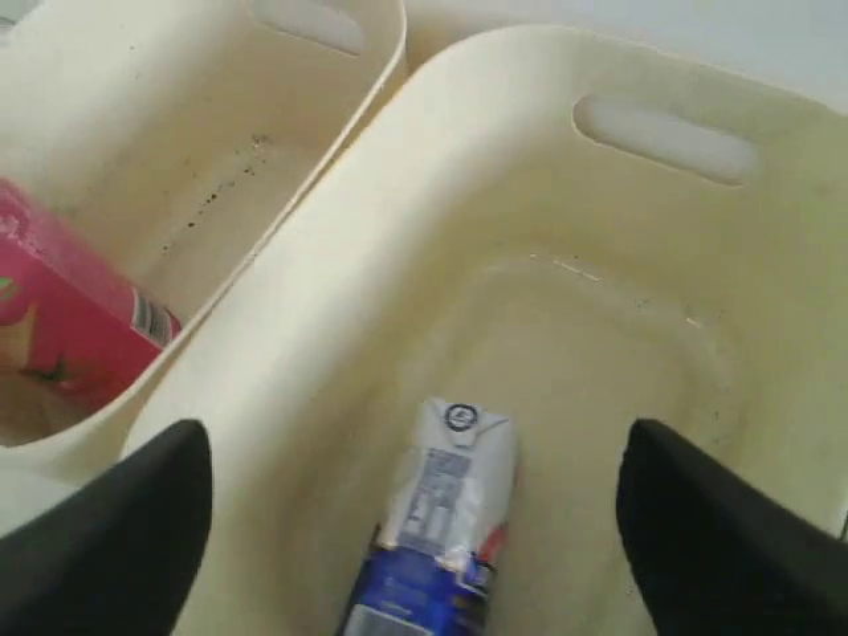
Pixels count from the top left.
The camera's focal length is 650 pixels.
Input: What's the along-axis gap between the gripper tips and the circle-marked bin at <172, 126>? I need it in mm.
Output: 298
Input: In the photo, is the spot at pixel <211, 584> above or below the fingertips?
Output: below
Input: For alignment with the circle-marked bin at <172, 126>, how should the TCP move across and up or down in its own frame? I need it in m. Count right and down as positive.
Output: (-0.143, -0.028)
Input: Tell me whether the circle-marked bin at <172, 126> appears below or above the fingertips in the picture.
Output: above
